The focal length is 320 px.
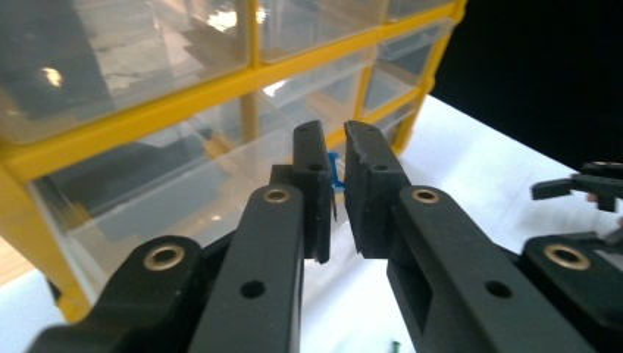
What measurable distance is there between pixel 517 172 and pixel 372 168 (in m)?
0.497

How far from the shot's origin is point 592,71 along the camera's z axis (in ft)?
2.542

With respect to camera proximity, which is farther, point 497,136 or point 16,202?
point 497,136

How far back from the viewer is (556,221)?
422 mm

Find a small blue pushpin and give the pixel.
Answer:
(335, 177)

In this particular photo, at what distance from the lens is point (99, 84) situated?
135 millimetres

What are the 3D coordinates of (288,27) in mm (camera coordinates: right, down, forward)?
(-14, -89, 189)

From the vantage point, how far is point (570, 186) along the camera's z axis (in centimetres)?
37.7

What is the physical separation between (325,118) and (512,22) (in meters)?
0.860

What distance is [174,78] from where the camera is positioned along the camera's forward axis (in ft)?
0.512

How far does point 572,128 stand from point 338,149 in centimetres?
86.7

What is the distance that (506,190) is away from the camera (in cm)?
45.2

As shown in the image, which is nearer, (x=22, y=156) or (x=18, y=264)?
(x=22, y=156)

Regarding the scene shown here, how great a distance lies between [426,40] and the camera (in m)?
0.302

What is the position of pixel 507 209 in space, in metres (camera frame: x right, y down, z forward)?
(0.264, 0.044, 0.427)

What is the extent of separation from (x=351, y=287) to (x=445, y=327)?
0.923ft

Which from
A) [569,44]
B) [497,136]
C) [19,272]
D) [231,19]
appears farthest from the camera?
[569,44]

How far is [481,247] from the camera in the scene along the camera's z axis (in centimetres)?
6.1
